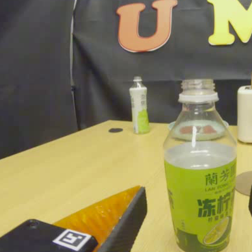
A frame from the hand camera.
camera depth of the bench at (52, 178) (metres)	0.43
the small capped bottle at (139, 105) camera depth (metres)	0.71
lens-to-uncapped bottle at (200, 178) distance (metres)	0.14
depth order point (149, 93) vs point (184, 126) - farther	point (149, 93)
